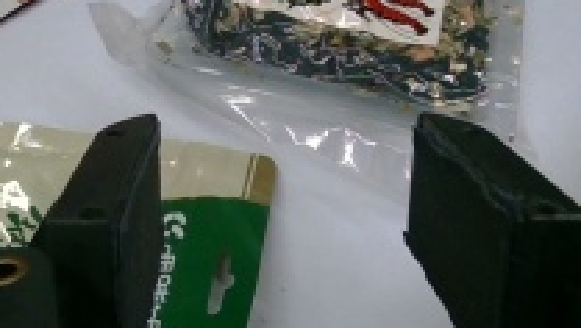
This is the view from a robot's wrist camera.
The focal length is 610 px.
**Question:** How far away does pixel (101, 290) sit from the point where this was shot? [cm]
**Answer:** 7.1

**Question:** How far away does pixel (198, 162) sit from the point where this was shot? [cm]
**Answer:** 25.2

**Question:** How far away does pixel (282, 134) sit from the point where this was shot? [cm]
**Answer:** 25.9

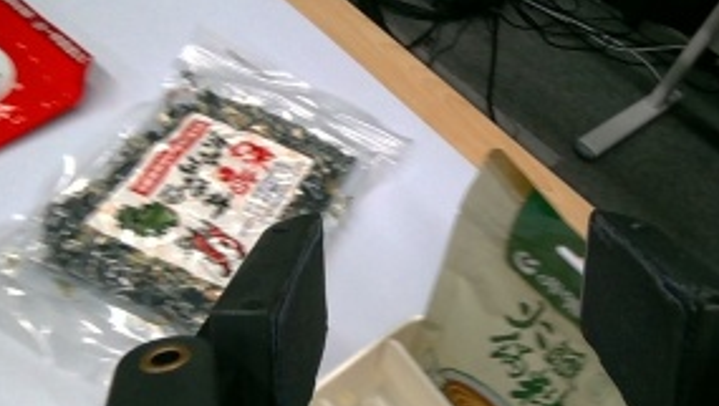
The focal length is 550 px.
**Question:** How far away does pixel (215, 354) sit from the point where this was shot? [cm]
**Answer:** 7.1

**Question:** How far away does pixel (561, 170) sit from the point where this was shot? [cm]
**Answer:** 141.7

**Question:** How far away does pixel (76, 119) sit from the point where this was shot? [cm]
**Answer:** 41.8

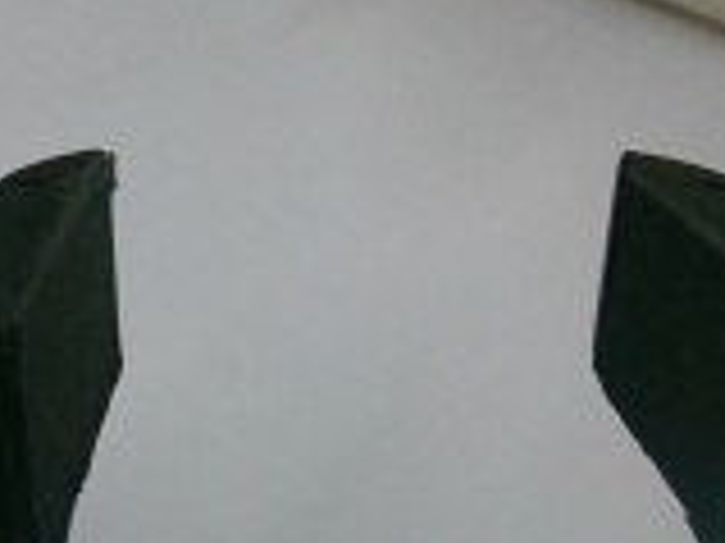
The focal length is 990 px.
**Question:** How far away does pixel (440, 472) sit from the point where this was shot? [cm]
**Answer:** 24.1

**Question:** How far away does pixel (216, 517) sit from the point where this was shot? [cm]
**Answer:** 22.5

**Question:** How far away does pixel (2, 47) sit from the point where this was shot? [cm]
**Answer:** 34.7

